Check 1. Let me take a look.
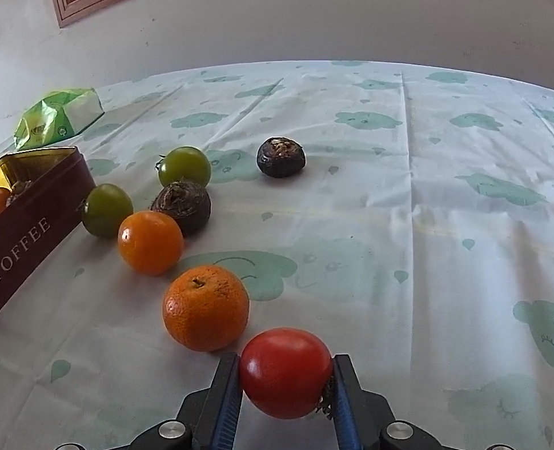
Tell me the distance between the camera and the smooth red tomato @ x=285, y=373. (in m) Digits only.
0.098
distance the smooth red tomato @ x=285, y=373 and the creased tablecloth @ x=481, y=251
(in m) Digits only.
0.138
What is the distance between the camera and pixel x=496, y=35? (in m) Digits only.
0.576
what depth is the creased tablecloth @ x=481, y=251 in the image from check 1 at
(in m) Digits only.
0.173
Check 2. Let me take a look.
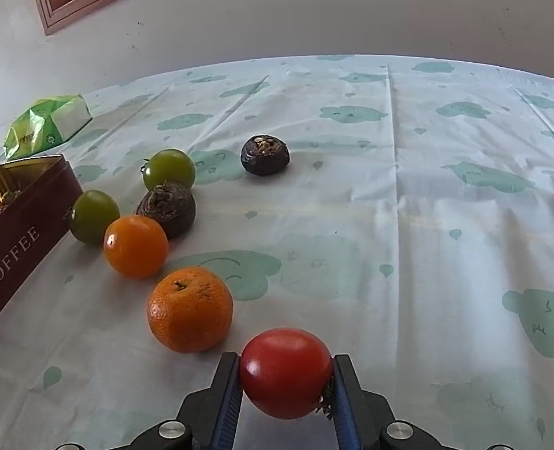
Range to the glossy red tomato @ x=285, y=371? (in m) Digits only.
0.098
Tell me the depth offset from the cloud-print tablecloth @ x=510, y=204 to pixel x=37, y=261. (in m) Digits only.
0.030
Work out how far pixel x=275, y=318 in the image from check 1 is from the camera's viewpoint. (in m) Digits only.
0.157
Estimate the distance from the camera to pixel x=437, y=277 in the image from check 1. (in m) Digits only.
0.164
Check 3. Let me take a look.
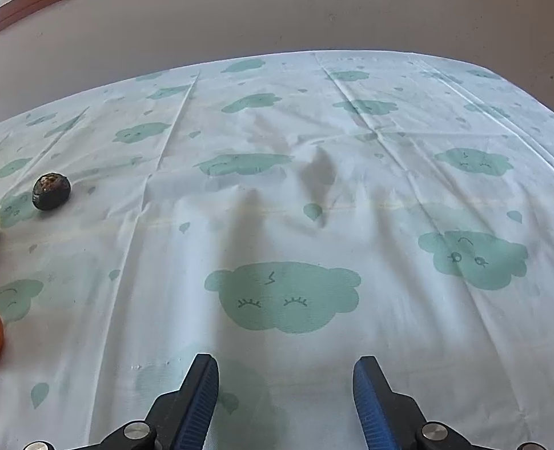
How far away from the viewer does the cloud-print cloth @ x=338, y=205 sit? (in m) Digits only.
0.212
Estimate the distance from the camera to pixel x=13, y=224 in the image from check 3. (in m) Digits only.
0.239
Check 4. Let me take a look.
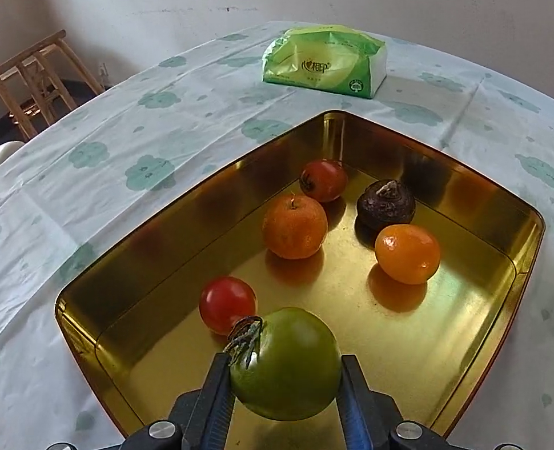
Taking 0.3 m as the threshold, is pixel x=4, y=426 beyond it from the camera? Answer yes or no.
No.
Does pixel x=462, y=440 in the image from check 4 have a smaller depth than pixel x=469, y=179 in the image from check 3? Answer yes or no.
Yes.
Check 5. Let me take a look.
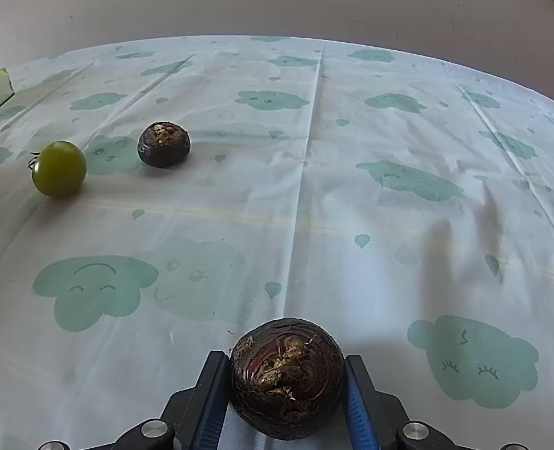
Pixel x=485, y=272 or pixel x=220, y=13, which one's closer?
pixel x=485, y=272
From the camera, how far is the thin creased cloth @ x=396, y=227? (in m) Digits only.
0.182
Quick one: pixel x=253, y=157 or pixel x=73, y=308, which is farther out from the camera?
pixel x=253, y=157
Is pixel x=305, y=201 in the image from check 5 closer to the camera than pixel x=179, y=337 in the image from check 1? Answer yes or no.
No.
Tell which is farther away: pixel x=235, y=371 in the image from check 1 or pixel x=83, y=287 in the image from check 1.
pixel x=83, y=287 in the image from check 1
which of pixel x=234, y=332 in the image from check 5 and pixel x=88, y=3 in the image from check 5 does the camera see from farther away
pixel x=88, y=3 in the image from check 5
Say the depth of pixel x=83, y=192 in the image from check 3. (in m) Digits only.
0.257
